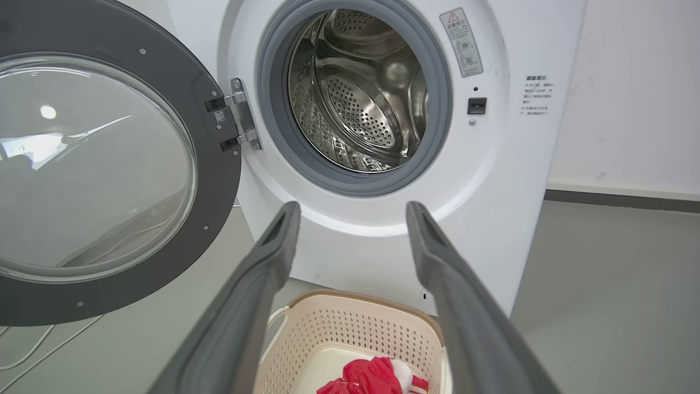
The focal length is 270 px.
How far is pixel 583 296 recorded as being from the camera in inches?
24.33

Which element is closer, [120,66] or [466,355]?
[466,355]

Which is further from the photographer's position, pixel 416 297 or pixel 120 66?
pixel 416 297

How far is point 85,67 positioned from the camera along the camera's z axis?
1.088 ft

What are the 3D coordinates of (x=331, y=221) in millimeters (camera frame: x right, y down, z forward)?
(-36, 56, 585)

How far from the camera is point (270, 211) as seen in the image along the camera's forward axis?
2.073 feet

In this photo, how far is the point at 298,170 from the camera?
560 millimetres

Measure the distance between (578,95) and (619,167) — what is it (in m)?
0.270

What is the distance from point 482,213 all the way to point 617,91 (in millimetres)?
698

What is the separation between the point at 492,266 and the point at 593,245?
519mm

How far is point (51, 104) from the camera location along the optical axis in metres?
0.310

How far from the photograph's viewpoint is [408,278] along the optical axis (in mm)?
571

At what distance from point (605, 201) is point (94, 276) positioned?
4.323 ft

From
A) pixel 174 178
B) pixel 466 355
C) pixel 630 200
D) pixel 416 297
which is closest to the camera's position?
pixel 466 355

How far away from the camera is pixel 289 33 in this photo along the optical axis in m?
0.429

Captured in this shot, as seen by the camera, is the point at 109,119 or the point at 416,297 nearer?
the point at 109,119

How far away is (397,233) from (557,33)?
36.8 cm

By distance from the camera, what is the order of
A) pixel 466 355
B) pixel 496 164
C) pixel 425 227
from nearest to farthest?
1. pixel 466 355
2. pixel 425 227
3. pixel 496 164

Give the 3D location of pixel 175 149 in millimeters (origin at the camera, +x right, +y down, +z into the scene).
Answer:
(-276, -74, 429)

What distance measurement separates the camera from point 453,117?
0.388 m

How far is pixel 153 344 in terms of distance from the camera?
0.672 m

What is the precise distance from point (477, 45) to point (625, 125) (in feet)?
2.529

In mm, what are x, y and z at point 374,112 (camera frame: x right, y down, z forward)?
(84, -255, 827)
